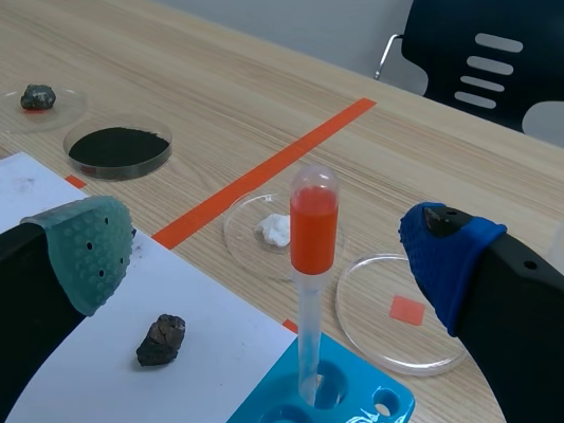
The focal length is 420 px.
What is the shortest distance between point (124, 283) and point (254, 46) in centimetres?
44.3

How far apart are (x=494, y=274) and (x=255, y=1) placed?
3.963 ft

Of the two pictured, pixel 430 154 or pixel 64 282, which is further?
pixel 430 154

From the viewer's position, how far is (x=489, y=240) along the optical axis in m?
0.085

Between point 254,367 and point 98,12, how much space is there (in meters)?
0.641

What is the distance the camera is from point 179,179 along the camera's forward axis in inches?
13.97

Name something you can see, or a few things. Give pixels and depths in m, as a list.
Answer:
- dropper (311, 262): 0.107 m

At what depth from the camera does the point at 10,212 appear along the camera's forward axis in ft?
1.013

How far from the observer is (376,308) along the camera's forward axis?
26.8 centimetres

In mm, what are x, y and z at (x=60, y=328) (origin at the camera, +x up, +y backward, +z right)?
(-27, -100, -52)

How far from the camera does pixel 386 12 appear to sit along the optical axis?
107.0 cm

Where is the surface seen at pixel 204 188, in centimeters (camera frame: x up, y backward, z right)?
(1.9, -34.7, -6.4)

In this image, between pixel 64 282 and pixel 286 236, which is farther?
pixel 286 236

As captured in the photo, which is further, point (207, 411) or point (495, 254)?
point (207, 411)

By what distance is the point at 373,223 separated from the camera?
1.083 feet

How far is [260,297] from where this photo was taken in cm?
26.8

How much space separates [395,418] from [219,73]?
18.29 inches

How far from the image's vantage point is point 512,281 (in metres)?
0.077
